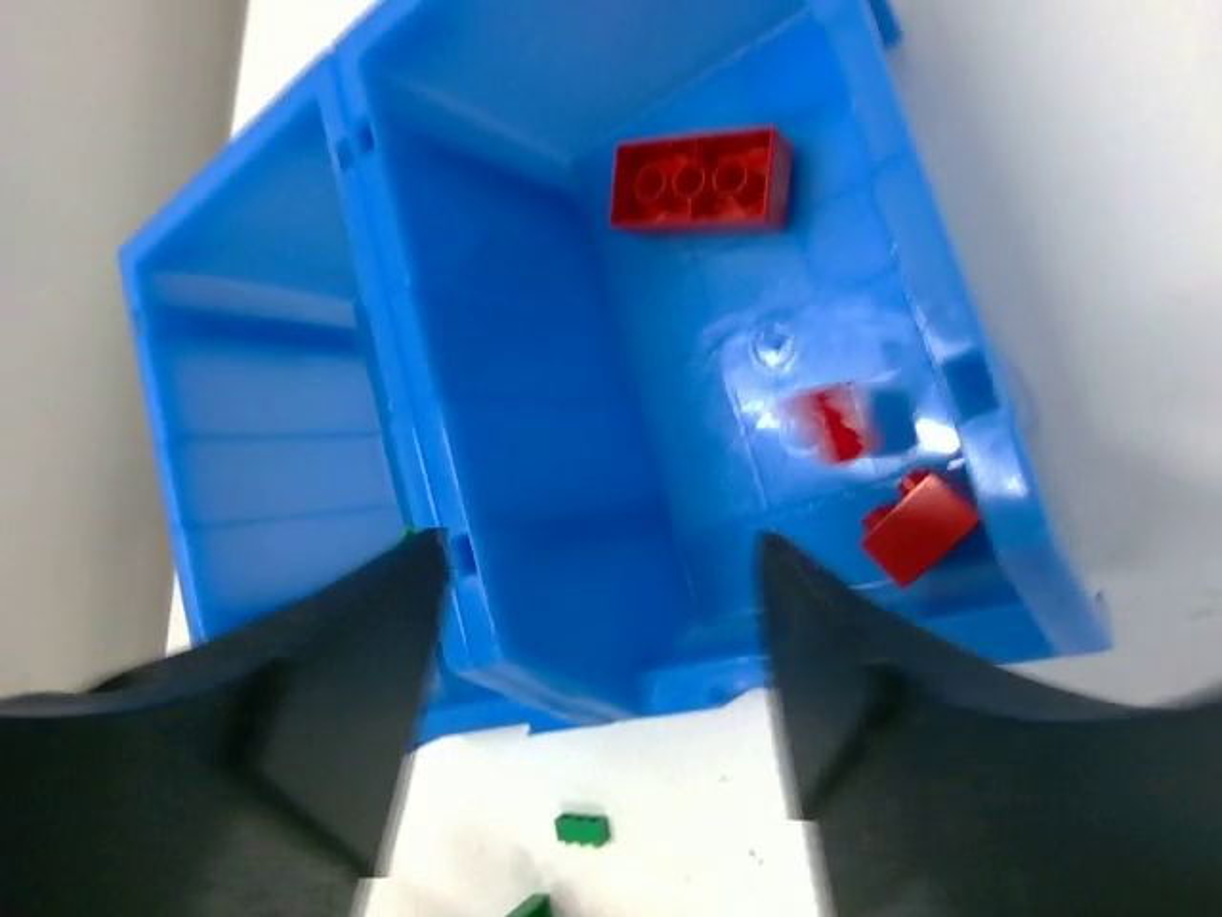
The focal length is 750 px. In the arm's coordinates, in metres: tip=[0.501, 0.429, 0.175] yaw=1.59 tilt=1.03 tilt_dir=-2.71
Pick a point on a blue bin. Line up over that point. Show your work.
Blue bin: pixel (422, 333)
Going straight down, the gripper lands at: (832, 518)
Offset right in the picture ~ -0.086 m
Offset up in the picture ~ 0.057 m
Picture right, in the arm's axes = (cos(yaw), sin(yaw)) = (cos(1.59), sin(1.59)) = (-0.019, 1.000)
Picture up, in the arm's axes = (-sin(yaw), cos(yaw)) = (-1.000, -0.019)
Move = offset right * picture right + offset up * picture up = -0.086 * (-0.019, 1.000) + 0.057 * (-1.000, -0.019) = (-0.055, -0.087) m
Target = tip + move = (0.501, 0.429) + (-0.055, -0.087) = (0.446, 0.342) m
Length of the move = sqrt((-0.055)**2 + (-0.087)**2) = 0.103 m
Lined up already (within 0.02 m)? 0.103 >= 0.02, so no
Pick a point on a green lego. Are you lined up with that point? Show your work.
Green lego: pixel (575, 830)
Going straight down, the gripper lands at: (832, 518)
Offset right in the picture ~ -0.115 m
Offset up in the picture ~ -0.142 m
Picture right, in the arm's axes = (cos(yaw), sin(yaw)) = (cos(1.59), sin(1.59)) = (-0.019, 1.000)
Picture up, in the arm's axes = (-sin(yaw), cos(yaw)) = (-1.000, -0.019)
Move = offset right * picture right + offset up * picture up = -0.115 * (-0.019, 1.000) + (-0.142) * (-1.000, -0.019) = (0.144, -0.112) m
Target = tip + move = (0.501, 0.429) + (0.144, -0.112) = (0.645, 0.317) m
Length of the move = sqrt(0.144**2 + (-0.112)**2) = 0.182 m
Lined up (within 0.02 m)? 0.182 >= 0.02, so no
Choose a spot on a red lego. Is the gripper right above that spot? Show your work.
Red lego: pixel (694, 182)
Going straight down, the gripper lands at: (832, 518)
Offset right in the picture ~ -0.043 m
Offset up in the picture ~ 0.122 m
Picture right, in the arm's axes = (cos(yaw), sin(yaw)) = (cos(1.59), sin(1.59)) = (-0.019, 1.000)
Picture up, in the arm's axes = (-sin(yaw), cos(yaw)) = (-1.000, -0.019)
Move = offset right * picture right + offset up * picture up = -0.043 * (-0.019, 1.000) + 0.122 * (-1.000, -0.019) = (-0.121, -0.045) m
Target = tip + move = (0.501, 0.429) + (-0.121, -0.045) = (0.380, 0.384) m
Length of the move = sqrt((-0.121)**2 + (-0.045)**2) = 0.129 m
Lined up (within 0.02 m)? 0.129 >= 0.02, so no
